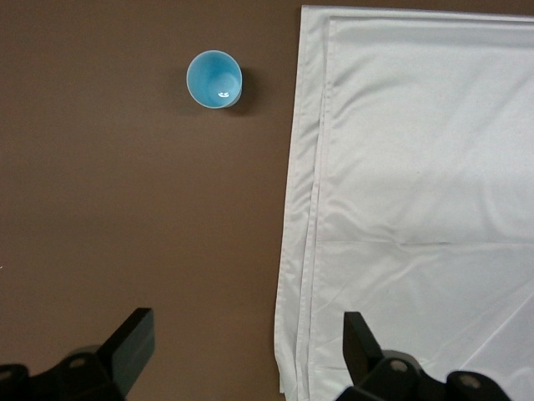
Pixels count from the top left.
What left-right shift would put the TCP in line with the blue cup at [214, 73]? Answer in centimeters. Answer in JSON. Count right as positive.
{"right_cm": -7.8}
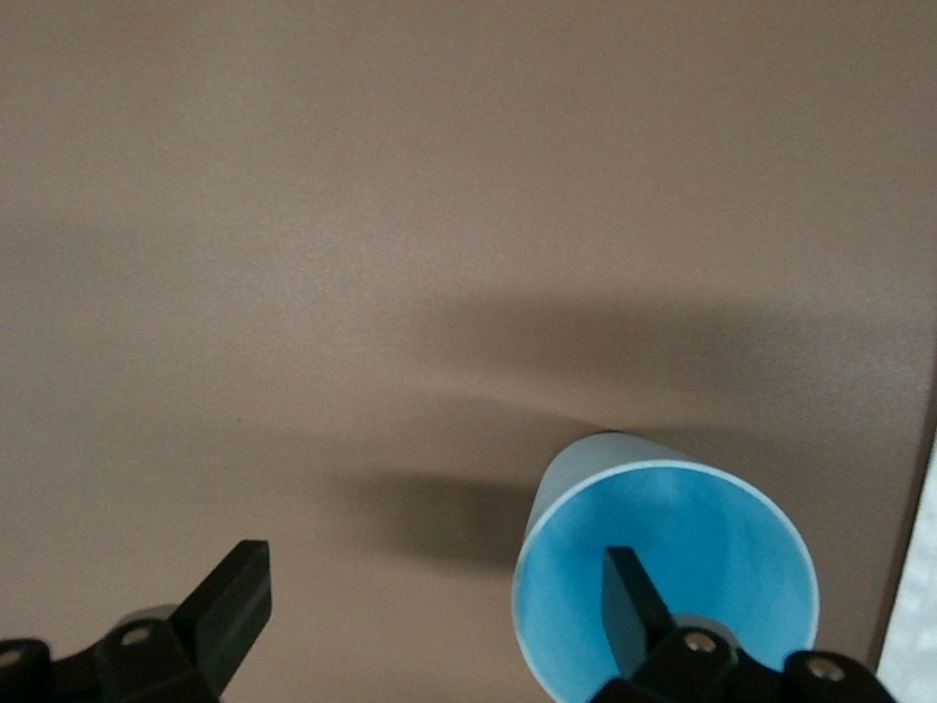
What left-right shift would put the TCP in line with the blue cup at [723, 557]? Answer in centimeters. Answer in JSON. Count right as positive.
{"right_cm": 9.6}
